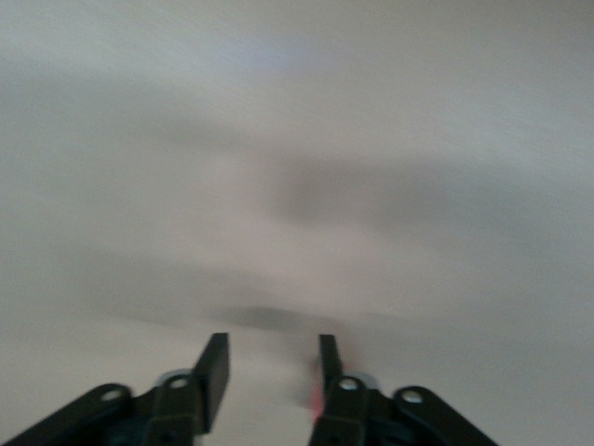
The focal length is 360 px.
When you look at this picture and think about how far things are from the camera, which would you say is nearer, the spot at pixel (20, 334) or the spot at pixel (46, 55)?
the spot at pixel (46, 55)
When you look at this picture and think about how far things are from the camera, which would you say is nearer, the spot at pixel (468, 431) or the spot at pixel (122, 182)?
the spot at pixel (468, 431)
So how far away from us is the spot at pixel (117, 371) in this picture (millimetres)? A rough figure will do.
203 millimeters
What distance separates the spot at pixel (45, 236) from the camera (millimetres)? A rough figure will do.
181 millimeters
How far does the spot at pixel (117, 371) sit from the spot at pixel (45, 236) (millimetres)? A rough figure will do.
84 millimeters
need distance the spot at pixel (20, 334) to the spot at pixel (46, 55)
Measure in millimetres. A rough figure will do.
147 millimeters
Could you estimate how far the spot at pixel (535, 292) is from the camera (millimetres)? A rough figure will do.
190 millimeters
Please compute the straight-line distance between the spot at pixel (122, 182) and the spot at pixel (535, 292). Measure in millimetres. A rough figure will do.
220 millimeters
